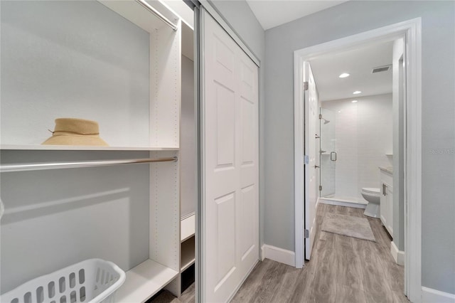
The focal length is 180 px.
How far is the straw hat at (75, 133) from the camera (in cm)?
104.1
